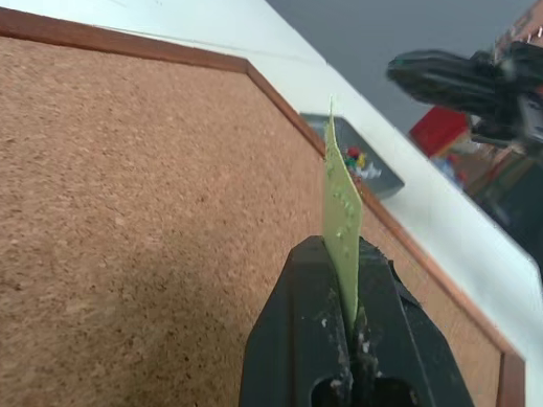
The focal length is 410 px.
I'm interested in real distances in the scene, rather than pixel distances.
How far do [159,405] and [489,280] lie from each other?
0.336 m

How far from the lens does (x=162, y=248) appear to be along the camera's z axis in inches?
5.49

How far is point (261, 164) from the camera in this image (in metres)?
0.222

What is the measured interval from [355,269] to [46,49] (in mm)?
173

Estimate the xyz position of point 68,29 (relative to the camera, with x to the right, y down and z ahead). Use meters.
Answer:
(-0.095, -0.082, 0.198)

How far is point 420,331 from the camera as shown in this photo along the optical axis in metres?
0.063

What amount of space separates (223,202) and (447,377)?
0.132 metres

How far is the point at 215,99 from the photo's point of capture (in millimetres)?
245

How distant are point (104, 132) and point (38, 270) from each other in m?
0.070

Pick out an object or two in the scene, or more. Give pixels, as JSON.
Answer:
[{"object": "clamped green note", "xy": [342, 217]}]

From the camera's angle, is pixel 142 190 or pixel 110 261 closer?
pixel 110 261

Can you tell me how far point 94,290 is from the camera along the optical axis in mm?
114

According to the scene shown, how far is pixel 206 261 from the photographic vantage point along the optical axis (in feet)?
0.484

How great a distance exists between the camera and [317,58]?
536 mm

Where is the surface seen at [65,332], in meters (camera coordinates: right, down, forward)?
(-0.050, 0.032, 0.102)

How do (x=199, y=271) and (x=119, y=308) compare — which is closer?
(x=119, y=308)

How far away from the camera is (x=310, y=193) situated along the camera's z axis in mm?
234

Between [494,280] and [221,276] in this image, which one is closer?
[221,276]
